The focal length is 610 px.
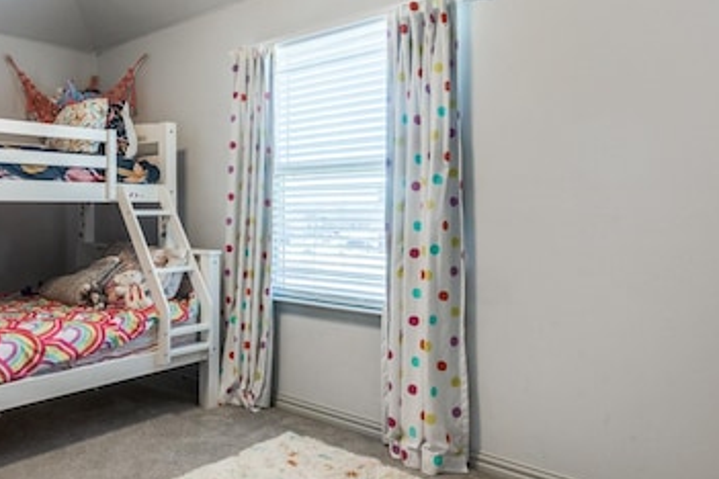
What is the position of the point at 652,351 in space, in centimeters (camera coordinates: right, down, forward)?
(97, 37, 233)

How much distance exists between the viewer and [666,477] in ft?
7.64

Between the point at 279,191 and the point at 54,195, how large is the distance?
3.84 ft

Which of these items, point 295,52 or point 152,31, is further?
point 152,31

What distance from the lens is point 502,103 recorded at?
8.45ft

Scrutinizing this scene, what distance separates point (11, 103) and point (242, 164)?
1892 millimetres

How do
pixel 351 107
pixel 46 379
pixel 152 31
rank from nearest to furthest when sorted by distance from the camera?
pixel 46 379 → pixel 351 107 → pixel 152 31

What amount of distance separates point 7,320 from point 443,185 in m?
2.05

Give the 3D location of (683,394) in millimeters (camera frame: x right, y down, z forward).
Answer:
(1043, 505, 2288)

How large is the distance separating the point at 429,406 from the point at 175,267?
140 centimetres

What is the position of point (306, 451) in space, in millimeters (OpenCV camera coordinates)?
(-253, 923, 2716)

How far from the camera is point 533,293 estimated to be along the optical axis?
2553 millimetres

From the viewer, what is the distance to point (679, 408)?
2.30 metres

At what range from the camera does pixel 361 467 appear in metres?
2.60

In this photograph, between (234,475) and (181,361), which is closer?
(234,475)

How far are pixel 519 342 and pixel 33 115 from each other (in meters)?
3.33

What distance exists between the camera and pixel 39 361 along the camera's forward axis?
7.75 feet

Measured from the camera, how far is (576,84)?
242cm

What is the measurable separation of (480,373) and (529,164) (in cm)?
88

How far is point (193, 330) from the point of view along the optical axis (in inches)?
120

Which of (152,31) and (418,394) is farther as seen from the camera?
(152,31)

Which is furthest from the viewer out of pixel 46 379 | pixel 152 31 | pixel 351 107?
pixel 152 31

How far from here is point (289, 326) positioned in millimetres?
3256
